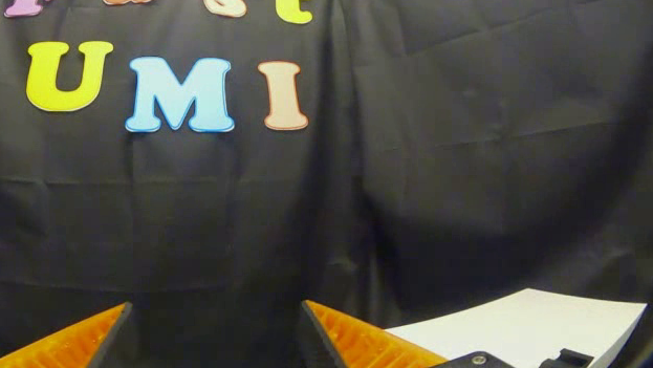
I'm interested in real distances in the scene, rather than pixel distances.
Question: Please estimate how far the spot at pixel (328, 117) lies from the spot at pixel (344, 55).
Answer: Approx. 334 millimetres.

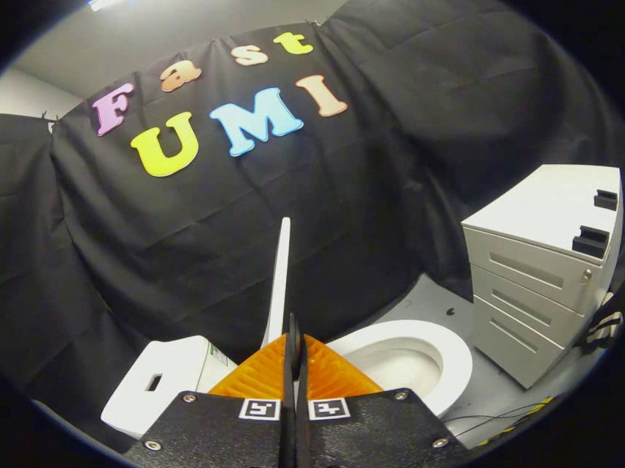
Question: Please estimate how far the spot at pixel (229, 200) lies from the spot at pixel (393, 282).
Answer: Approx. 914 millimetres.

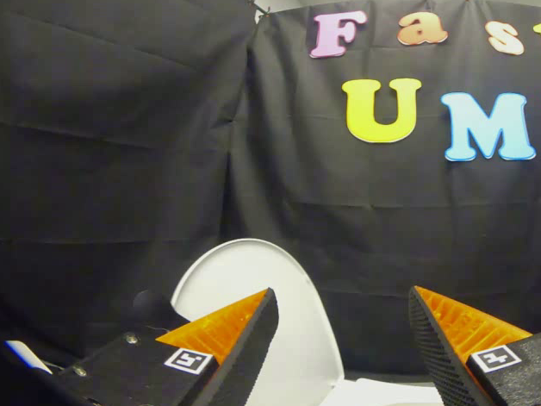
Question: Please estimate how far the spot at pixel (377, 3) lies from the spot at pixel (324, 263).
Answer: Approx. 1419 millimetres.

